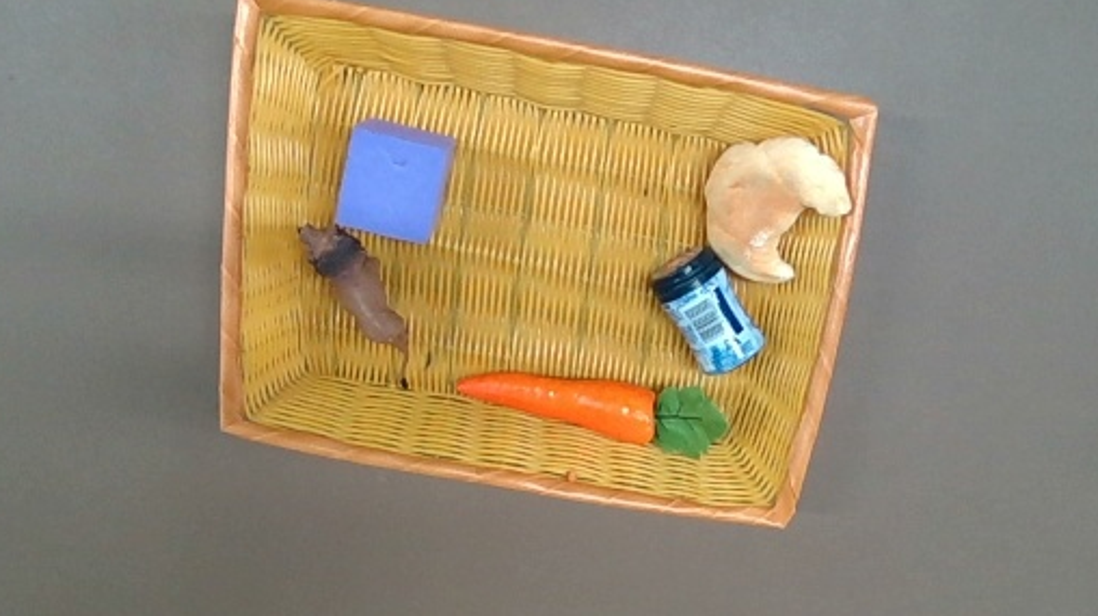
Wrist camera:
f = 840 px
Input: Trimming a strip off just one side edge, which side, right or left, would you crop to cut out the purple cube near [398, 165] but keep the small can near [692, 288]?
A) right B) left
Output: B) left
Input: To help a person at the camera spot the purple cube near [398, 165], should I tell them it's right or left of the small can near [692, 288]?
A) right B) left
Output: B) left
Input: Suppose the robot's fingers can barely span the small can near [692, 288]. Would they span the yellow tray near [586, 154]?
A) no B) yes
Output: A) no
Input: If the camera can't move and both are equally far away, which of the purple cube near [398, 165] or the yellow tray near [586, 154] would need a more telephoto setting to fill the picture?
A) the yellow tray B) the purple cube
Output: B) the purple cube
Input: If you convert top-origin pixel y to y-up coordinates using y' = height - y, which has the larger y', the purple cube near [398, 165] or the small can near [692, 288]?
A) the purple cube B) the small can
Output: A) the purple cube
